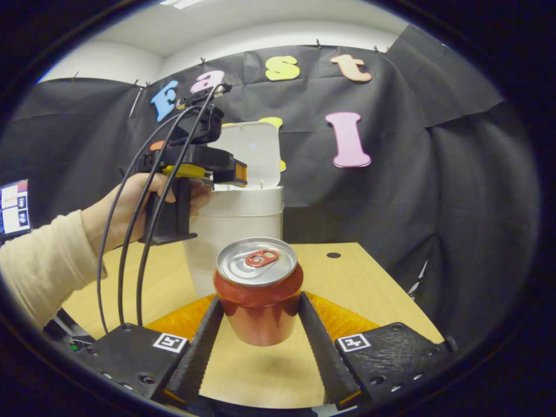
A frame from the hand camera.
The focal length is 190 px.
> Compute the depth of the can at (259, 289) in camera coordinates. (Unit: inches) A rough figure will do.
Close to 4 in.
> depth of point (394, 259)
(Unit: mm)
I'd say 729 mm.
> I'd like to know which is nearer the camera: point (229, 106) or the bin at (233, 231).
Should be the bin at (233, 231).
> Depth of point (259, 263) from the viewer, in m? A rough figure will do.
That's 0.11 m.
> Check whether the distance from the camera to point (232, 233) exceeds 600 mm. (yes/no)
no
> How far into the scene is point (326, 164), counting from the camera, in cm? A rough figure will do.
Looks like 75 cm.
